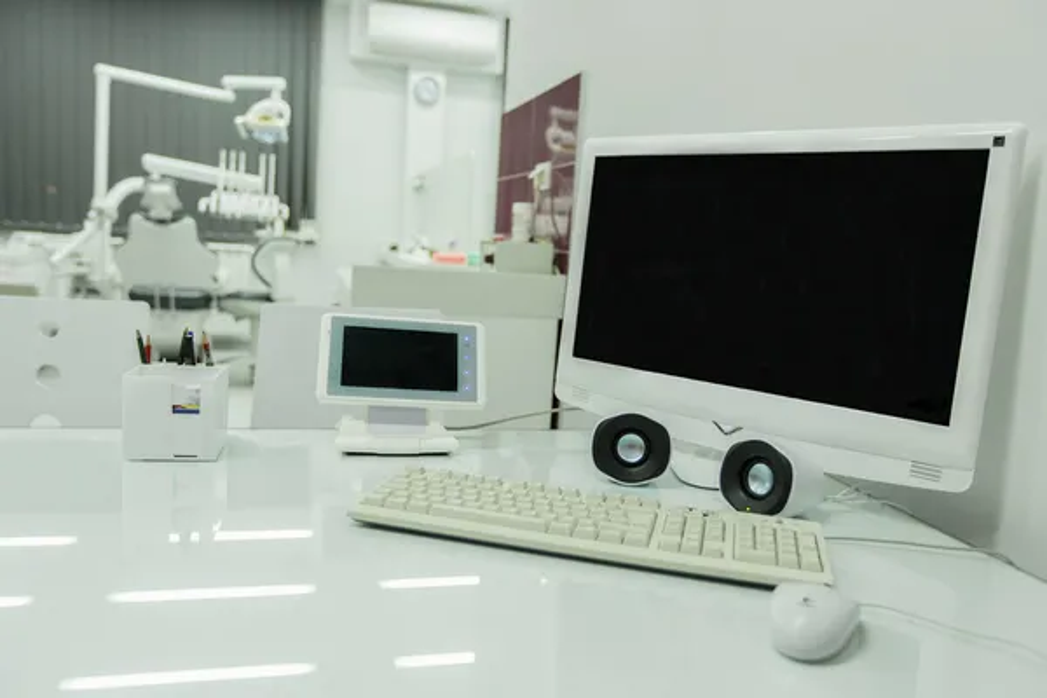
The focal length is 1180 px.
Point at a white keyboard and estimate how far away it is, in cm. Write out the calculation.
Pixel: (601, 527)
Opposite edges: (363, 496), (828, 562)
Apparent size = sqrt((828 - 363)^2 + (562 - 496)^2) = 470 px
Real size ≈ 43.6 cm
Distance = focal length * real size / apparent size = 1180 * 43.6 / 470 = 109.5 cm
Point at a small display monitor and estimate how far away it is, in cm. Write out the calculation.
Pixel: (400, 362)
Opposite edges: (320, 356), (482, 367)
Apparent size = sqrt((482 - 320)^2 + (367 - 356)^2) = 162 px
Real size ≈ 19.8 cm
Distance = focal length * real size / apparent size = 1180 * 19.8 / 162 = 144.2 cm
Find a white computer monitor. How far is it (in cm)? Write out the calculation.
Pixel: (798, 292)
Opposite edges: (567, 281), (1000, 299)
Apparent size = sqrt((1000 - 567)^2 + (299 - 281)^2) = 433 px
Real size ≈ 45.3 cm
Distance = focal length * real size / apparent size = 1180 * 45.3 / 433 = 123.5 cm
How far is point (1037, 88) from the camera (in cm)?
116.6
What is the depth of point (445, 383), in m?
1.436
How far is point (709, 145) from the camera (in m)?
1.310
